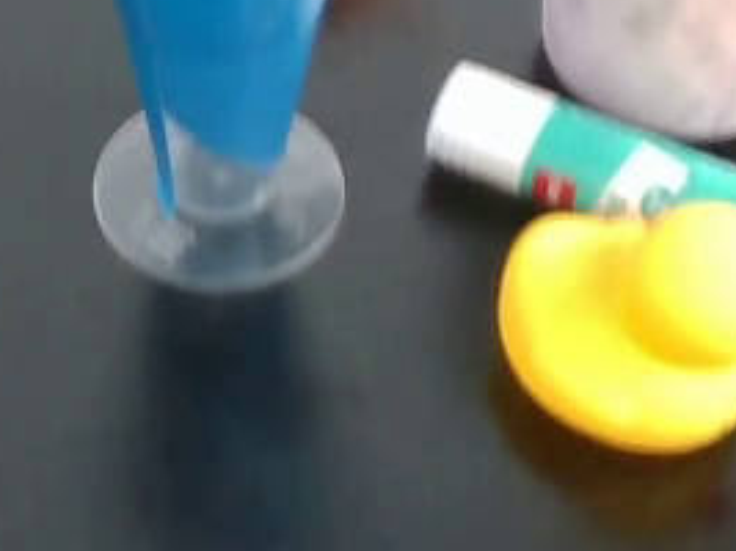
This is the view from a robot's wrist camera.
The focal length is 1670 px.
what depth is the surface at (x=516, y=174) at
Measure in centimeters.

about 33.6 cm

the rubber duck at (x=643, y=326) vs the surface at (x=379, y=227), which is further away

the surface at (x=379, y=227)

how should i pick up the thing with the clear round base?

grip it gently around the blue part and lift it straight up so it doesn't tip over.

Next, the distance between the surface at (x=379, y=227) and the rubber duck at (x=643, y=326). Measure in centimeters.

about 6.9 cm

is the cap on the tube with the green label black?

no, the cap on that tube is white.

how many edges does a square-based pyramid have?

eight edges

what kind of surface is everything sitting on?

it's all on a dark, slightly shiny flat surface.

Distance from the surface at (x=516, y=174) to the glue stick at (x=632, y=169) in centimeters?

about 2.3 cm

